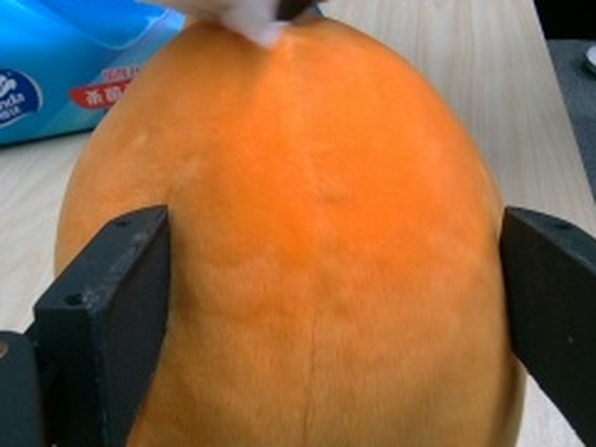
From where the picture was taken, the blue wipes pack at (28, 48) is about 243 millimeters away.
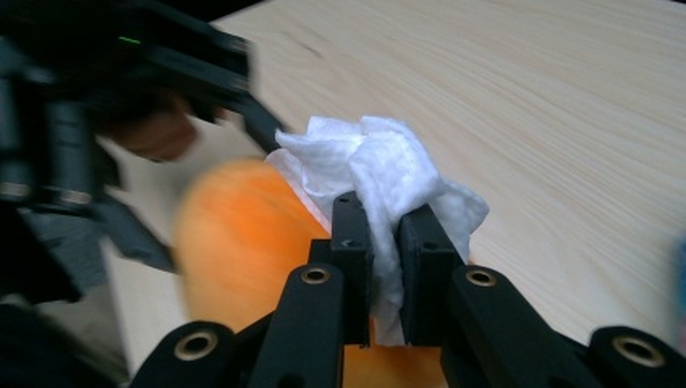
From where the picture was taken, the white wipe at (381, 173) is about 96 millimeters away.
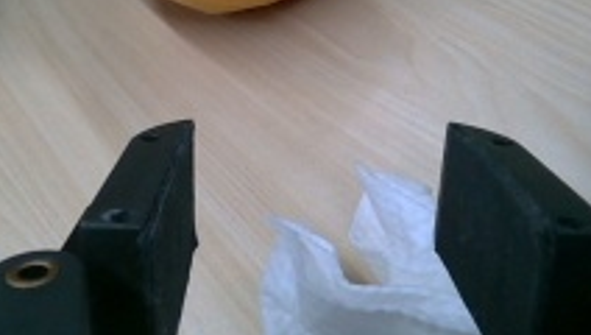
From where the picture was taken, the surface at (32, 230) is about 233 millimeters away.
